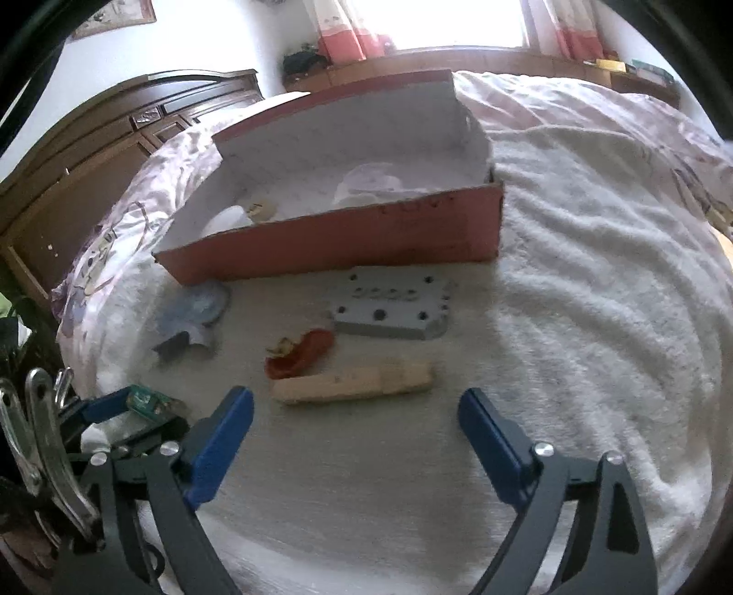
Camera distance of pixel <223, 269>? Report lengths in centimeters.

20.1 centimeters

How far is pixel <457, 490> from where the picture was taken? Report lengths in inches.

3.7 inches

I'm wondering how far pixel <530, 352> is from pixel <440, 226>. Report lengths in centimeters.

7.9 centimeters

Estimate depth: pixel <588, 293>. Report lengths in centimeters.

11.8 centimeters

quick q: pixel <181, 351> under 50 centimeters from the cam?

yep

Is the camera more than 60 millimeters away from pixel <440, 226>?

yep

